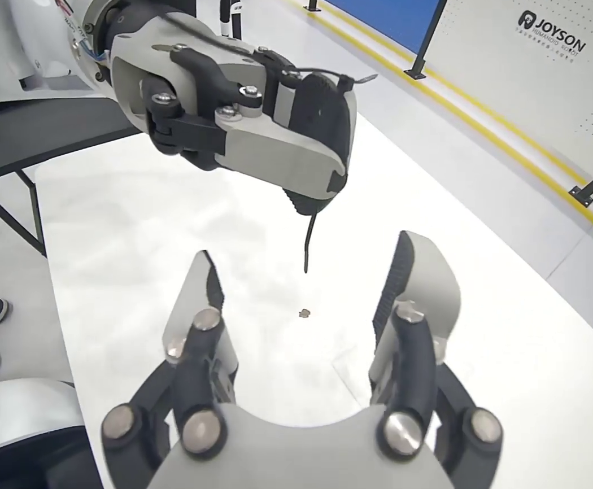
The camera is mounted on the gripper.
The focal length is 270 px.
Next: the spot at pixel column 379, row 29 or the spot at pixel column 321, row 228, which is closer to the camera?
The spot at pixel column 321, row 228.
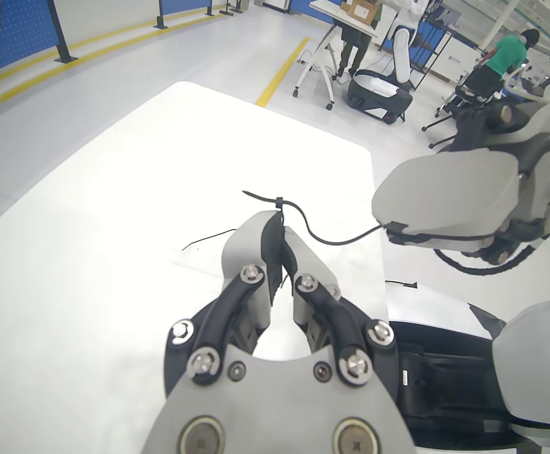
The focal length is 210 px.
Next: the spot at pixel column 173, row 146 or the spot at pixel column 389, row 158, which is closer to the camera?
The spot at pixel column 173, row 146.
